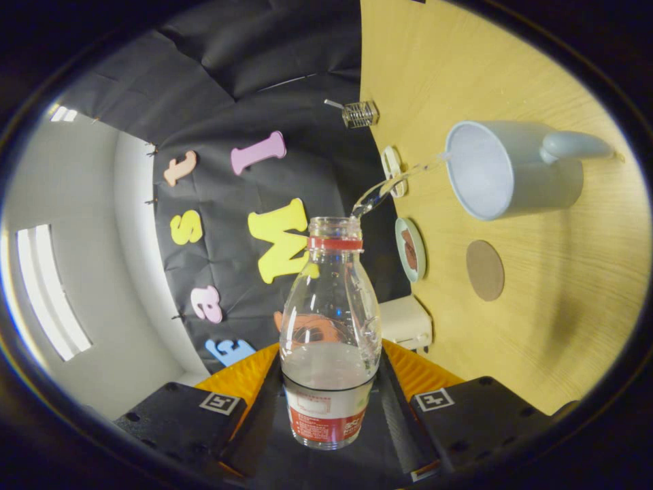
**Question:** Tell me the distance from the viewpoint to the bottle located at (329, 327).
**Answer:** 9.7 centimeters

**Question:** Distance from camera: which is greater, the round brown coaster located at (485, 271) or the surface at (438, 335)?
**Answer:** the surface at (438, 335)

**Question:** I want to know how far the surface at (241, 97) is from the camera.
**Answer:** 88.3 centimeters

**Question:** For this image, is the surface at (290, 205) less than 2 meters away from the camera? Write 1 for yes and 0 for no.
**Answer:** 1

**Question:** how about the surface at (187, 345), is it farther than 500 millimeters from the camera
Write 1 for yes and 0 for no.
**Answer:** 1

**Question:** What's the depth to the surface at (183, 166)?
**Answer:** 102.8 centimeters

